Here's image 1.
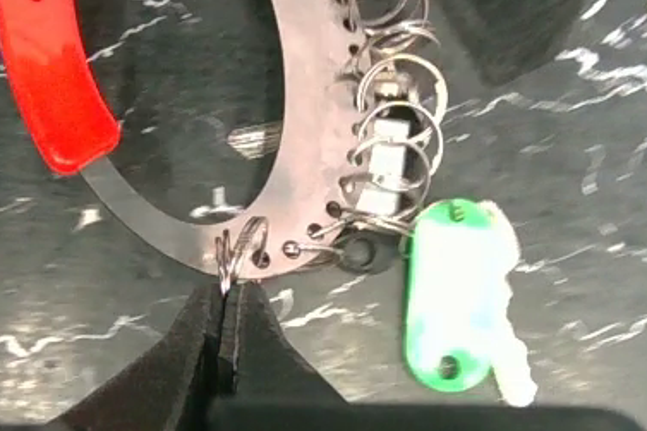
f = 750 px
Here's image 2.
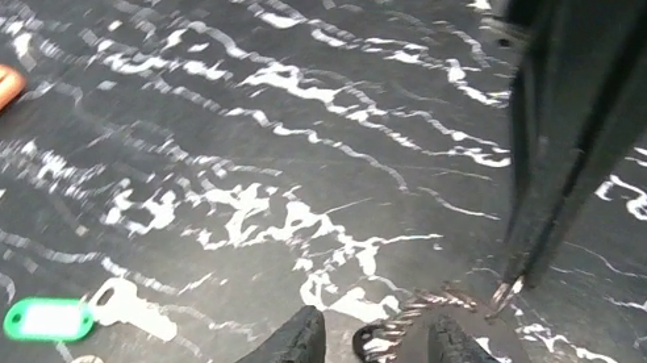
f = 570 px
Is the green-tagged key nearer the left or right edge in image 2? left
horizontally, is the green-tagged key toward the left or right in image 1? right
